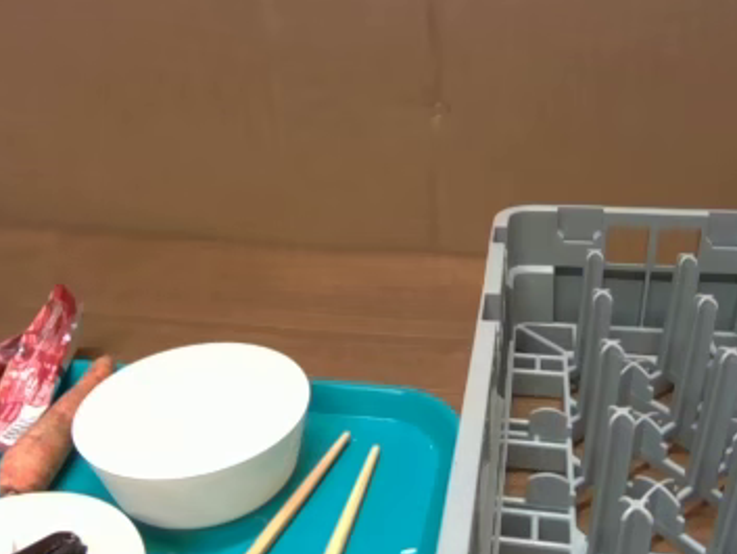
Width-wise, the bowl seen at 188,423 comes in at 11.0 cm.
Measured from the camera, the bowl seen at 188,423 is 38.6 cm away.
